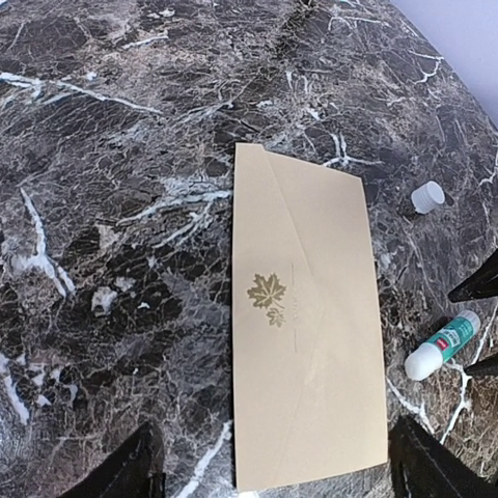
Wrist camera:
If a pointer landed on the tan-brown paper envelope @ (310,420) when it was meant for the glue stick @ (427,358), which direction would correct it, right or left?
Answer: right
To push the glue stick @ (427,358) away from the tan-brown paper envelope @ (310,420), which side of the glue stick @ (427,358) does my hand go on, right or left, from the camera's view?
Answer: left
